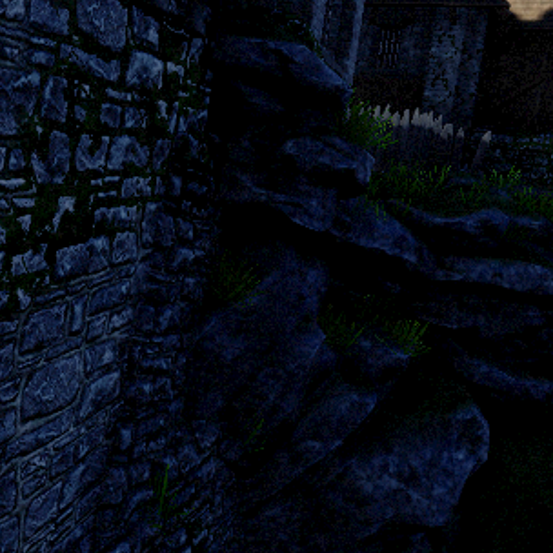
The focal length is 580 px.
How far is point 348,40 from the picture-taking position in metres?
13.9

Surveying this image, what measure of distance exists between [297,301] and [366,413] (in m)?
2.37

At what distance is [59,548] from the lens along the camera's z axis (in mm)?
6449

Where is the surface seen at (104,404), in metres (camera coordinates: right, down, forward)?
(-1.99, 1.43, 6.71)

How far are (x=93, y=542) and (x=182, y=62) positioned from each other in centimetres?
573

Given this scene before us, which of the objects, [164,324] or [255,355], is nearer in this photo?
[164,324]

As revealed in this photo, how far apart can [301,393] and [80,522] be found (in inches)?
173

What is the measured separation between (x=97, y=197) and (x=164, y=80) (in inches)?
68.3

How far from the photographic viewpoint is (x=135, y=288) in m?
6.80

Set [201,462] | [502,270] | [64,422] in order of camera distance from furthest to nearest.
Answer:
[502,270]
[201,462]
[64,422]

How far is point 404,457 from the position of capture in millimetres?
11320

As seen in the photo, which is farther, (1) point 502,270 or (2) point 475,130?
(2) point 475,130

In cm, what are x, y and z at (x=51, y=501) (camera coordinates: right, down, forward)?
(-233, 226, 609)

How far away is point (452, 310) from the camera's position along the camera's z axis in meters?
13.2

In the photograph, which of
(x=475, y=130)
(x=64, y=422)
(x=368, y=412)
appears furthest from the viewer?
(x=475, y=130)

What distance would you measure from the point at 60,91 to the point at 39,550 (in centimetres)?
458

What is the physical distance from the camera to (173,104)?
6.70 meters

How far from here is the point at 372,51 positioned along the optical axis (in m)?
21.1

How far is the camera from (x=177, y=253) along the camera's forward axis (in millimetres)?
7338

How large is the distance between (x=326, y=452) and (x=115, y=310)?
18.1 feet

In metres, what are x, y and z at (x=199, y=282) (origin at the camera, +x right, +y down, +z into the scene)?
(-1.14, 0.06, 8.34)

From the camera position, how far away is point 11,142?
4.24m
